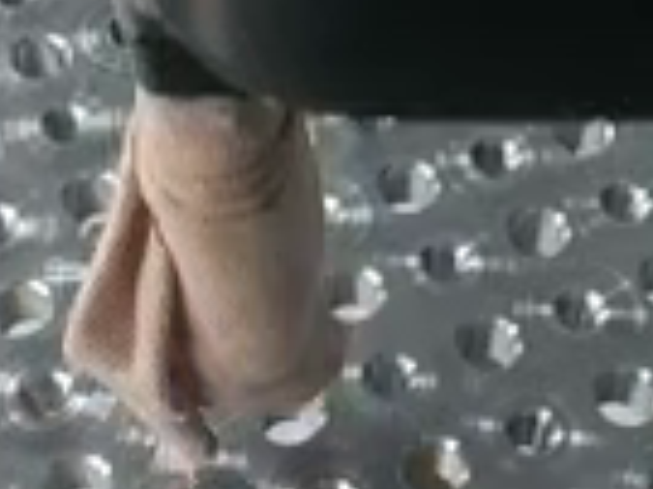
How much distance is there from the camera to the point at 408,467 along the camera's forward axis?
0.185 metres

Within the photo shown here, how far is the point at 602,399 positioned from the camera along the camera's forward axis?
19.0cm

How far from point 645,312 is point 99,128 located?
0.271 feet

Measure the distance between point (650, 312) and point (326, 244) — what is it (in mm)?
46

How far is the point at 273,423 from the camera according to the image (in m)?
0.188

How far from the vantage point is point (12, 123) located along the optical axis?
216mm

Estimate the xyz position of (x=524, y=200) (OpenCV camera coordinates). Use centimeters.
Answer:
(2.8, -0.6, 20.8)

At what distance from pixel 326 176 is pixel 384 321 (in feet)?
0.085

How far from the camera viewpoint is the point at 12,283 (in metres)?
0.201

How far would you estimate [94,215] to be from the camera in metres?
0.209

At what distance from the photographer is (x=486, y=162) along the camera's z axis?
0.697 ft

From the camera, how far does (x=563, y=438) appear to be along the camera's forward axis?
0.187 metres

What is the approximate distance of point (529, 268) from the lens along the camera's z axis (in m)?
0.202

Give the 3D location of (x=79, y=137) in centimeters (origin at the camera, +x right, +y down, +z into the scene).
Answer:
(-3.5, -1.5, 21.5)

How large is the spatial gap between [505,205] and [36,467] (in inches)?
2.89

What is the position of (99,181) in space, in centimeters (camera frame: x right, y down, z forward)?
(-3.2, -0.9, 21.1)
